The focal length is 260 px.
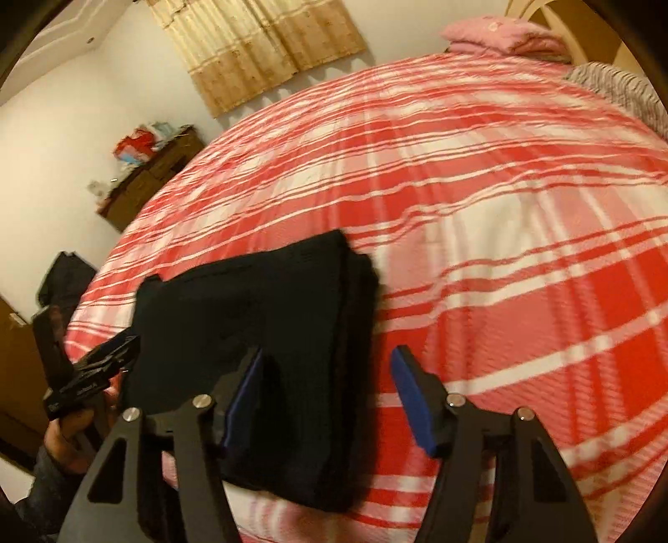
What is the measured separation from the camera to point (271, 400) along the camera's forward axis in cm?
10.8

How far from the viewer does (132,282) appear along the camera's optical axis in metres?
0.389

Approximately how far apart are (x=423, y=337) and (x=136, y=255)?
60.3 centimetres

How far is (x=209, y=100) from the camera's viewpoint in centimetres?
182.0

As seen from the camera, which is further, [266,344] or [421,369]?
[266,344]

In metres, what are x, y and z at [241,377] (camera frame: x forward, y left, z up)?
(0.088, 0.031, -0.034)

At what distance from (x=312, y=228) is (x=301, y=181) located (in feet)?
0.356

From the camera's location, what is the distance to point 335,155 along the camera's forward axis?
0.305m

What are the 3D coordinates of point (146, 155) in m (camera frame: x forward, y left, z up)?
(1.786, 1.714, 1.244)

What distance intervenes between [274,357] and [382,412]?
58 mm

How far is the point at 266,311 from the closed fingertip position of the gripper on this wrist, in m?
0.040

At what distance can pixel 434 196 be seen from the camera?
17.4 cm

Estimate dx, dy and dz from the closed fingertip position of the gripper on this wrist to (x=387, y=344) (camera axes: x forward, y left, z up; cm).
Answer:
(0.0, -3.2, 0.5)

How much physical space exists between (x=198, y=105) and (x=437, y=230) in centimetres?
286.4

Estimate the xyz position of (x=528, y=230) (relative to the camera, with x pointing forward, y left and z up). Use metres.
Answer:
(0.110, -0.117, 0.031)

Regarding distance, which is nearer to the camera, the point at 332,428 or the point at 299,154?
the point at 332,428

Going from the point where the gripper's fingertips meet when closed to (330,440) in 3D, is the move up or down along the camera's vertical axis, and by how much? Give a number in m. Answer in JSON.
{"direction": "down", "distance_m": 0.027}

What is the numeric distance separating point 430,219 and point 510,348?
0.330ft

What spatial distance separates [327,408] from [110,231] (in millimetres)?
2669

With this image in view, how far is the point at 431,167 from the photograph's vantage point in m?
0.204

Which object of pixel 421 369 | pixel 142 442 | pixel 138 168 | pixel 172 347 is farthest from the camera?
pixel 138 168

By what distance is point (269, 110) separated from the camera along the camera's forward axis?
1014 millimetres

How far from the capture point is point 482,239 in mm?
123

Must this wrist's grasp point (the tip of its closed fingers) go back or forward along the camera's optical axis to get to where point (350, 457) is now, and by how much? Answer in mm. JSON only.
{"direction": "back", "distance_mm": 36}

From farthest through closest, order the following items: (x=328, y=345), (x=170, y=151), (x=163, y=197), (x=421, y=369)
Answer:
(x=170, y=151) > (x=163, y=197) > (x=328, y=345) > (x=421, y=369)

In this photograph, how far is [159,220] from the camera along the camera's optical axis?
54.7cm

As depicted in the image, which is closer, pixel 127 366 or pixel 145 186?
pixel 127 366
